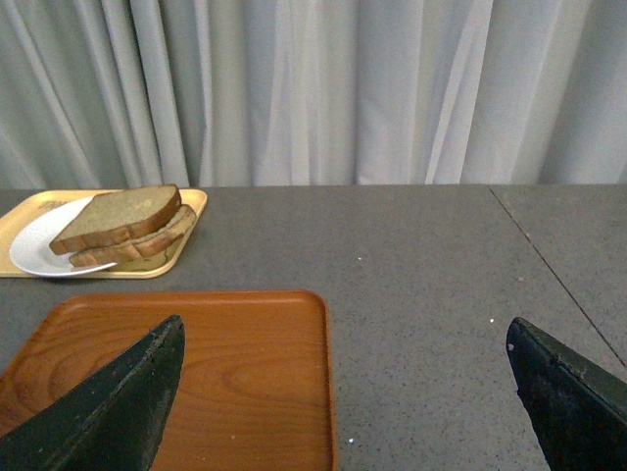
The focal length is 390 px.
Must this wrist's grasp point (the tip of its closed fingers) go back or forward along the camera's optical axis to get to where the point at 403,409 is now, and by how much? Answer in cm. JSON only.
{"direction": "forward", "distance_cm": 23.4}

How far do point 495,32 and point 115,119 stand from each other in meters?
0.59

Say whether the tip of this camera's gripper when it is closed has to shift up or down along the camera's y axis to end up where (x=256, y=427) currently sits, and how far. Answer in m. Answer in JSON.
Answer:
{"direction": "down", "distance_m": 0.131}

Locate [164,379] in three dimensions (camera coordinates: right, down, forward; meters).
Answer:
(-0.034, 0.031, 0.087)

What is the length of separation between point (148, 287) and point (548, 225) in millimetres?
570

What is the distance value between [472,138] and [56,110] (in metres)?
0.68

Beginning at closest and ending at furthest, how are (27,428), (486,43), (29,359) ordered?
1. (27,428)
2. (29,359)
3. (486,43)

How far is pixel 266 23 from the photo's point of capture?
535mm

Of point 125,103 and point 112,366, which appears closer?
point 112,366

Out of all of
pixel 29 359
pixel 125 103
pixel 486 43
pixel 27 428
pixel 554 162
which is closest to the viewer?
pixel 27 428

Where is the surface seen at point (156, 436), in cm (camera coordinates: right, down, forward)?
(-3.5, 4.3, 8.6)

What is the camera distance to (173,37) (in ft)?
1.87

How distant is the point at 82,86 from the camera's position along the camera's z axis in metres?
0.62

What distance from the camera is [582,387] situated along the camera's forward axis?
74 mm

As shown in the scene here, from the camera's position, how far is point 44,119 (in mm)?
644

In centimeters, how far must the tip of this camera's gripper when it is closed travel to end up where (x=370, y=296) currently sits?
35.8

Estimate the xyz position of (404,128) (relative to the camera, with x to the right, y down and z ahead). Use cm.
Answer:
(14.1, -17.5, 60.9)

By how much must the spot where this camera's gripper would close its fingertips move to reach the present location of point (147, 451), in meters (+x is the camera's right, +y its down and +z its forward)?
(-0.043, 0.023, -0.018)

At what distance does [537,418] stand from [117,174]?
2.460ft

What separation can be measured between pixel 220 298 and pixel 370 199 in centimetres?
31.9

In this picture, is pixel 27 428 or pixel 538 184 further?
pixel 538 184

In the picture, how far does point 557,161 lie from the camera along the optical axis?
0.68 m

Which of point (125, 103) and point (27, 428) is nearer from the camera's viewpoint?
point (27, 428)

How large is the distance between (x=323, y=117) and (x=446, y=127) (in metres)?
0.19

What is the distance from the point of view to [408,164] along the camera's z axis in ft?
2.13

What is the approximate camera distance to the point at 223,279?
48.4cm

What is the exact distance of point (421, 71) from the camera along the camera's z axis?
56.1 centimetres
